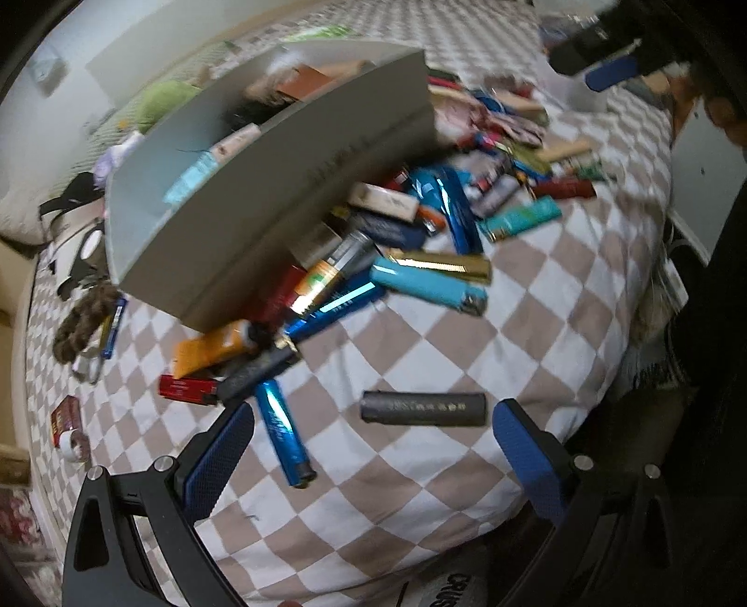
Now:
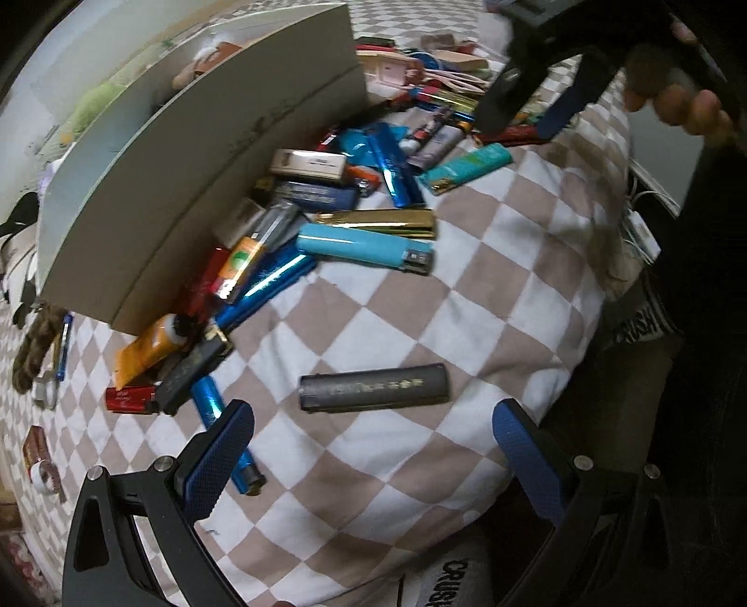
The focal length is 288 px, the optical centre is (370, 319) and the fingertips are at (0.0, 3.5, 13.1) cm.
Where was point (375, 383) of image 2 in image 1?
[427, 403]
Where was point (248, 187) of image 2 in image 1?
[324, 213]
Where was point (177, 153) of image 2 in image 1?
[266, 176]
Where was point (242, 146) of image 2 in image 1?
[323, 175]
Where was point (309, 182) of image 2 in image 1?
[383, 218]
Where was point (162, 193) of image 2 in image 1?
[248, 210]
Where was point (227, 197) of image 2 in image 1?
[306, 220]
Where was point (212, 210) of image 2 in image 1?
[292, 230]
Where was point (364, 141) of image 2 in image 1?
[433, 184]
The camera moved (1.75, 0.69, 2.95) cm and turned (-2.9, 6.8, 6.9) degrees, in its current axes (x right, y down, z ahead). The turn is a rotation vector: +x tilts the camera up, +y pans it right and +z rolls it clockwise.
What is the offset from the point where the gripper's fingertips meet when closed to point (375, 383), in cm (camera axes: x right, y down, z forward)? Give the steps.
Match in image 1: (427, 403)
Lens distortion: too large to triangulate
Depth by eye ~ 14.7 cm
Right of the camera = (x - centre x) * depth / focal length = (375 - 370) * 14.7 / 288 = 0.3 cm
Down from the camera = (y - centre y) * depth / focal length = (383 - 319) * 14.7 / 288 = 3.3 cm
Offset = (right, down, depth) - fingertips = (0.3, 3.3, 14.7) - (0.0, 3.5, 13.1) = (0.3, -0.2, 1.6) cm
Would the fingertips close on that exact spot? no
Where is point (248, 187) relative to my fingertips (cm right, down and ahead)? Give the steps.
Match in image 1: (324, 213)
Lens distortion: too large to triangulate
Depth by eye ~ 19.1 cm
Right of the camera ~ -9.4 cm
Down from the camera ~ -10.2 cm
Offset = (right, down, depth) - fingertips = (-9.4, -10.2, 19.1) - (0.0, 3.5, 13.1) = (-9.4, -13.7, 6.0) cm
Would the fingertips close on that exact spot? no
